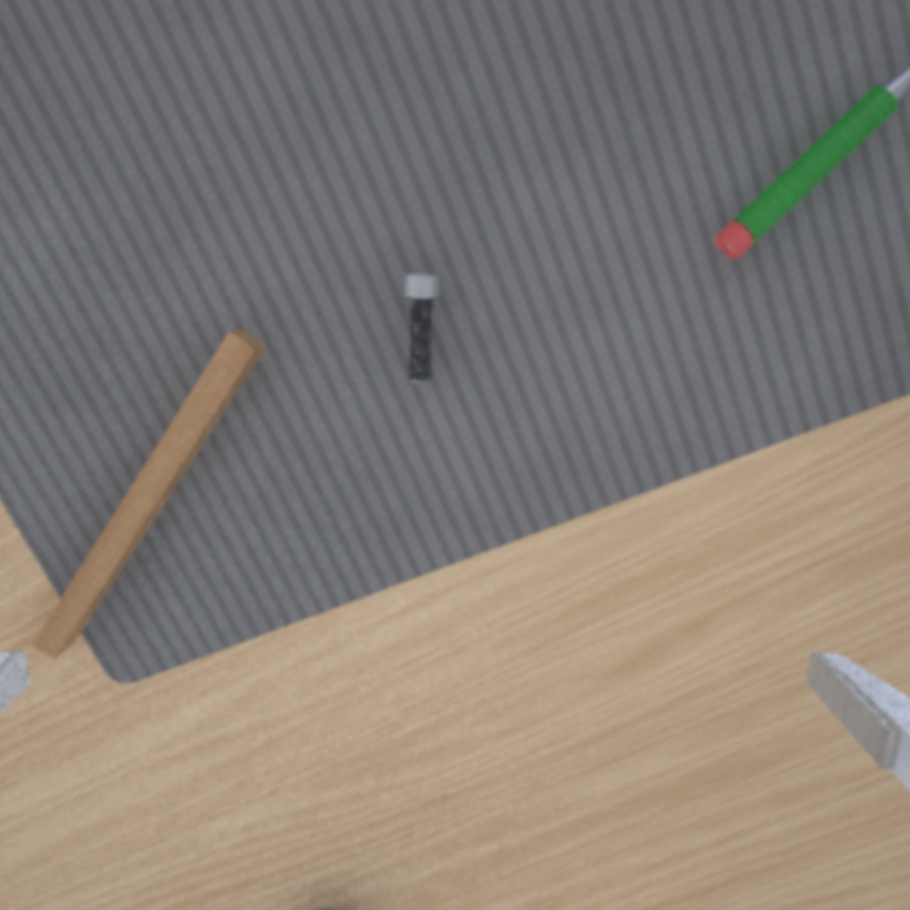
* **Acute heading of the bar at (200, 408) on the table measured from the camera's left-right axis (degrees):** 54
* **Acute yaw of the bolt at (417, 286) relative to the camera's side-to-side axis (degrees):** 88
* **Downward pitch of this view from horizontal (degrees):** 75
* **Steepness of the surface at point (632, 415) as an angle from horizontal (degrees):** 0
